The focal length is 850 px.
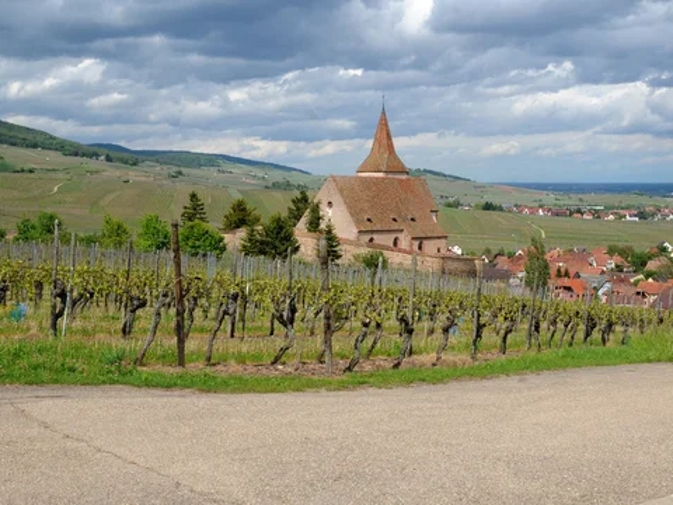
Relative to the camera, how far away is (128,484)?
829cm

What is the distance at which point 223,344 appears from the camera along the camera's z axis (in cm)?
2018

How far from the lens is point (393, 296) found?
2745 cm

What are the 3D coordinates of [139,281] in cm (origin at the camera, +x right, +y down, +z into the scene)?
(-564, 82, 2450)

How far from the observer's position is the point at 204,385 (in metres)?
13.9

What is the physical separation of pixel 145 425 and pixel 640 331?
3038 cm

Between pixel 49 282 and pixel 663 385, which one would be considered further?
pixel 49 282

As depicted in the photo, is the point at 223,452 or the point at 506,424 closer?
the point at 223,452

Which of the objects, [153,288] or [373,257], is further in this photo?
[373,257]

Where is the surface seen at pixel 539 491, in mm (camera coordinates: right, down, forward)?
(2152, 2539, 9053)

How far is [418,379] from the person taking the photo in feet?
53.3

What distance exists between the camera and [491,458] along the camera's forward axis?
1013 centimetres

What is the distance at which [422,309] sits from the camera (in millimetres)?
28212

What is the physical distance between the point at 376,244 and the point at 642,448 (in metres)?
61.3

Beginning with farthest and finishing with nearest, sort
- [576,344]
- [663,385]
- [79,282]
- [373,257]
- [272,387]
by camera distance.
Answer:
1. [373,257]
2. [576,344]
3. [79,282]
4. [663,385]
5. [272,387]

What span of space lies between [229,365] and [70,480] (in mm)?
8968

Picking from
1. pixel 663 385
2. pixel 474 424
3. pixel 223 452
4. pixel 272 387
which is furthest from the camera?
pixel 663 385

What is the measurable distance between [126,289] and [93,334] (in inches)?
62.8

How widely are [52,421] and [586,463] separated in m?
6.50

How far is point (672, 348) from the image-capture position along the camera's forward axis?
81.2 ft

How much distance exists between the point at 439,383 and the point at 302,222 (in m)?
62.7

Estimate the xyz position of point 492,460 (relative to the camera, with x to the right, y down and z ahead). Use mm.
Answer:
(1835, 2444, 10009)

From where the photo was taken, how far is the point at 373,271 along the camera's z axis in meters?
43.1
